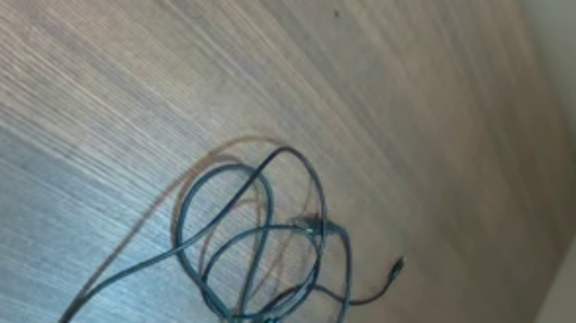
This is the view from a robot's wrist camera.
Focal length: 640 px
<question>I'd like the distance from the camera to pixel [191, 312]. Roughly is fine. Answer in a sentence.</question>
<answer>Along the camera's viewing axis, pixel [191, 312] is 44 cm out.</answer>
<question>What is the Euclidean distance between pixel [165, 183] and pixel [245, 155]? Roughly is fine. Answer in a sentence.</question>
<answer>Pixel [165, 183] and pixel [245, 155] are 7 cm apart.</answer>
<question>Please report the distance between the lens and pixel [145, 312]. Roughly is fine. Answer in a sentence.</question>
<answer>Along the camera's viewing axis, pixel [145, 312] is 41 cm out.</answer>
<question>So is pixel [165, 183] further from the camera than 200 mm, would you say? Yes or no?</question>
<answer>yes</answer>
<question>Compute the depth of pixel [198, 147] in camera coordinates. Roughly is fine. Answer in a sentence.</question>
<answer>Seen from the camera, pixel [198, 147] lies at a depth of 41 cm.</answer>
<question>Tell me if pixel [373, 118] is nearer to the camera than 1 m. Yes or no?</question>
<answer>yes</answer>
